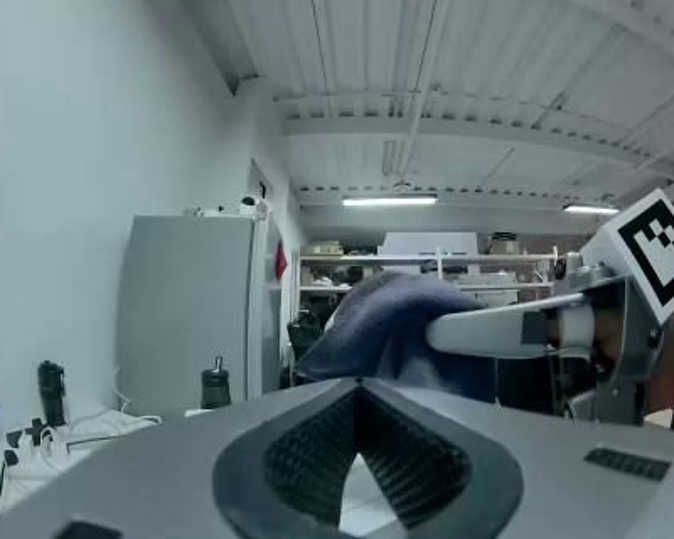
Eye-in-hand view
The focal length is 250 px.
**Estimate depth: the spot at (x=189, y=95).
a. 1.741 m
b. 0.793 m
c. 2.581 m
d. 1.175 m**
d

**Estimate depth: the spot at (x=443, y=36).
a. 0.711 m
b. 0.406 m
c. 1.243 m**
c

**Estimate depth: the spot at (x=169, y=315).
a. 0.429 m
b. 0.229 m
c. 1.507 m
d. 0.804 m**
d

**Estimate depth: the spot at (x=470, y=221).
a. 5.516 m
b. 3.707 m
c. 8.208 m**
b

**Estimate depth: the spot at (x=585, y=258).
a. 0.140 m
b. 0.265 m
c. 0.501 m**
a

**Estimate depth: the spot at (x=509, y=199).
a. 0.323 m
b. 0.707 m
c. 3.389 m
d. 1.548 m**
c

